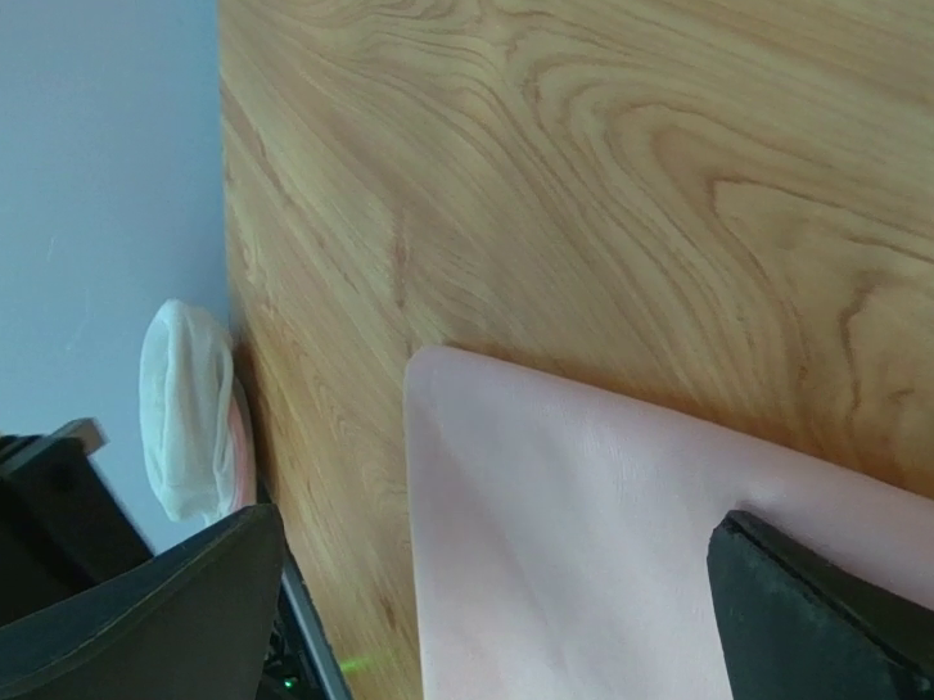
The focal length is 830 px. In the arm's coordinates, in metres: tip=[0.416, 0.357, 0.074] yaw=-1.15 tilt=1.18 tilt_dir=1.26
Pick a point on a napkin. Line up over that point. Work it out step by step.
Napkin: at (590, 623)
Where the gripper would land: (689, 485)
Error right in the image ≈ -0.047 m
Error up in the image ≈ -0.052 m
Image right, in the arm's axes = (cos(yaw), sin(yaw)) = (cos(-1.15), sin(-1.15)) = (0.408, -0.913)
Image up, in the arm's axes = (-sin(yaw), cos(yaw)) = (0.913, 0.408)
Move = error right · image right + error up · image up = -0.047 · (0.408, -0.913) + (-0.052) · (0.913, 0.408) = (-0.067, 0.022) m
Goal = tip + move = (0.416, 0.357) + (-0.067, 0.022) = (0.349, 0.379) m
Distance to move = √((-0.067)² + 0.022²) = 0.071 m
Lined up before moving (within 0.02 m)? 0.071 ≥ 0.02, so no
